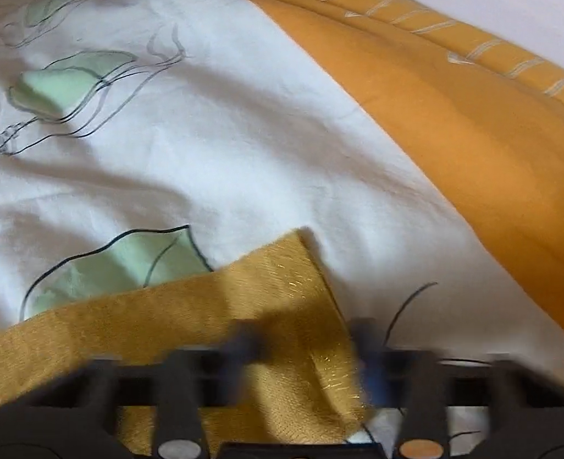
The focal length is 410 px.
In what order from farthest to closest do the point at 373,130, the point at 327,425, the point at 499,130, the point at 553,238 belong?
the point at 373,130 > the point at 499,130 > the point at 553,238 > the point at 327,425

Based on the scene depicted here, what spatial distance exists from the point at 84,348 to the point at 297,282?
0.08m

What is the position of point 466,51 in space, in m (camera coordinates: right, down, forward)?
(0.130, -0.128, 0.253)

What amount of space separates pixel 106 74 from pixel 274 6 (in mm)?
133

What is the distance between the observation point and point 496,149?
17.0 centimetres

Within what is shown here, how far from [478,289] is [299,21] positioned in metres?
0.21

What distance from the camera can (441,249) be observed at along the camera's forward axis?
158 millimetres

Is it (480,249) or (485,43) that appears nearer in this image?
(480,249)

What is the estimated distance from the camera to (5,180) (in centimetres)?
20.4

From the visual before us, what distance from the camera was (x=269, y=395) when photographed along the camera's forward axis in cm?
12.8

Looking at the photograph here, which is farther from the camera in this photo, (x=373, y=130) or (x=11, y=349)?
(x=373, y=130)

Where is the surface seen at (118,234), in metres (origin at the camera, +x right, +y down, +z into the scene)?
(-0.074, 0.002, 0.175)

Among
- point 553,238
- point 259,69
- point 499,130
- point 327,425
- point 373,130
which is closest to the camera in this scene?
point 327,425

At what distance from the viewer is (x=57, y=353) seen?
0.432 ft

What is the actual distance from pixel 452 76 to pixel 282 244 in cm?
13.5

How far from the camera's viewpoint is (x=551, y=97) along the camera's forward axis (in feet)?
0.64

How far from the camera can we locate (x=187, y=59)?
268mm

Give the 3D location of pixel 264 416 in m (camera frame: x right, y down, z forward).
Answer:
(-0.006, 0.061, 0.125)

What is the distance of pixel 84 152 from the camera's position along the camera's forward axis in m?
0.22

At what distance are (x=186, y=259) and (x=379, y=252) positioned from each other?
0.261 ft

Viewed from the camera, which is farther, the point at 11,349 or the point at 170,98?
the point at 170,98

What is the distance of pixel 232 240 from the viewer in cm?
17.4

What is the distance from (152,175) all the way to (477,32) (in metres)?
0.26
